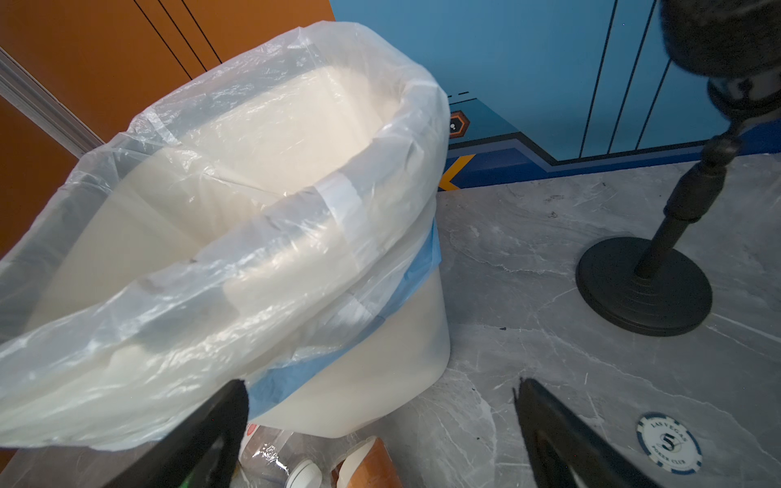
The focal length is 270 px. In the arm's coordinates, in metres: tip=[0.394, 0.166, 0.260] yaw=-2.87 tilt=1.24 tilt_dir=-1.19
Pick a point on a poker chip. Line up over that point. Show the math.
Poker chip: pixel (668, 443)
Spot straight below the gripper: (457, 468)
Error right in the picture ≈ 0.179 m
Error up in the picture ≈ 0.010 m
Picture right, in the arm's axes = (cos(yaw), sin(yaw)) = (cos(-2.87), sin(-2.87)) = (-0.963, -0.268)
Picture up, in the arm's axes = (-sin(yaw), cos(yaw)) = (0.268, -0.963)
Move = error right × picture right + error up × picture up = 0.179 × (-0.963, -0.268) + 0.010 × (0.268, -0.963) = (-0.170, -0.058) m
New position = tip + move = (0.394, 0.166) + (-0.170, -0.058) = (0.224, 0.108) m
Length of the move = √((-0.170)² + (-0.058)²) = 0.180 m
Already lined up (within 0.02 m)? 0.180 ≥ 0.02, so no
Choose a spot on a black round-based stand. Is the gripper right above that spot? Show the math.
Black round-based stand: pixel (663, 306)
Spot straight below the gripper: (457, 468)
Error right in the picture ≈ 0.235 m
Error up in the picture ≈ 0.115 m
Picture right, in the arm's axes = (cos(yaw), sin(yaw)) = (cos(-2.87), sin(-2.87)) = (-0.963, -0.268)
Picture up, in the arm's axes = (-sin(yaw), cos(yaw)) = (0.268, -0.963)
Move = error right × picture right + error up × picture up = 0.235 × (-0.963, -0.268) + 0.115 × (0.268, -0.963) = (-0.195, -0.174) m
New position = tip + move = (0.394, 0.166) + (-0.195, -0.174) = (0.199, -0.008) m
Length of the move = √((-0.195)² + (-0.174)²) = 0.261 m
Lined up (within 0.02 m)? 0.261 ≥ 0.02, so no
